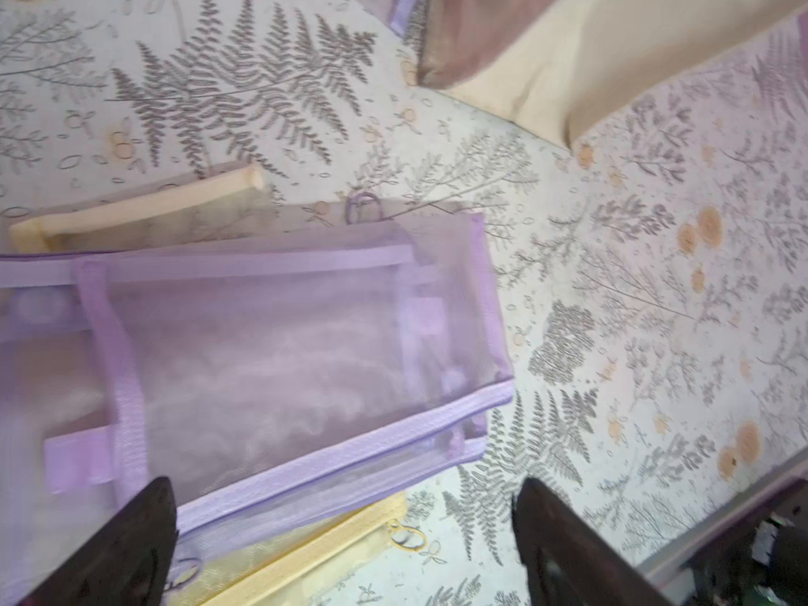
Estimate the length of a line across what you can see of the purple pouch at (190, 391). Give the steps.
Real span ~ 14.2 cm
Edges: (181, 246), (201, 562)
Apparent span = sqrt((201 - 181)**2 + (562 - 246)**2) = 317 px
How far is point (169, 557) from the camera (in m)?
0.089
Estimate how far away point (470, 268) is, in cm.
26.7
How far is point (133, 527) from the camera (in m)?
0.076
